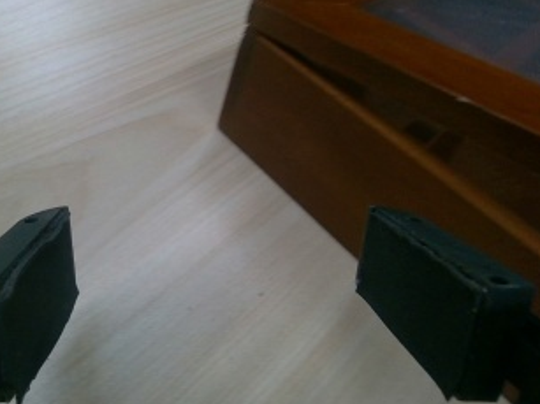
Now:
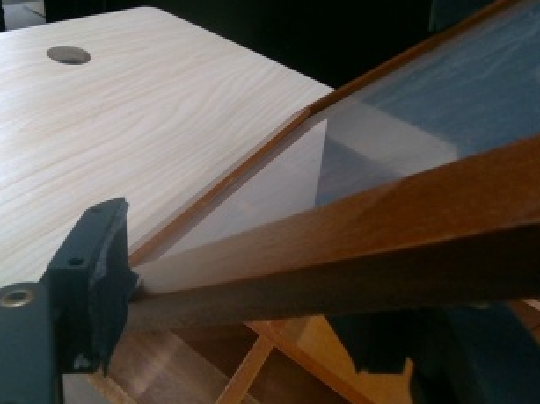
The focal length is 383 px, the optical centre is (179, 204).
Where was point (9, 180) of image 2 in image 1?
out of view
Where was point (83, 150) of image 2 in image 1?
out of view
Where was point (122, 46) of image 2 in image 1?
out of view
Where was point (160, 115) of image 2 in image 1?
out of view
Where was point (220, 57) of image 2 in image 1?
out of view
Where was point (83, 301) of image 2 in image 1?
on the gripper
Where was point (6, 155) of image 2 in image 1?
out of view
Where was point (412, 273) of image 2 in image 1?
on the gripper
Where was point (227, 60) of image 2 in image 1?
out of view
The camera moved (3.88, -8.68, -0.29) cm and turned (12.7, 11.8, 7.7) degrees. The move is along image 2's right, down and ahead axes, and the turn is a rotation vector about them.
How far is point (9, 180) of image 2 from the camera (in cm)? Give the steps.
Same point in image 1: out of view, so can't triangulate
Depth by eye ≈ 28.1 cm
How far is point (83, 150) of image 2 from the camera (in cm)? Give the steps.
Same point in image 1: out of view, so can't triangulate
Depth by eye ≈ 32.2 cm
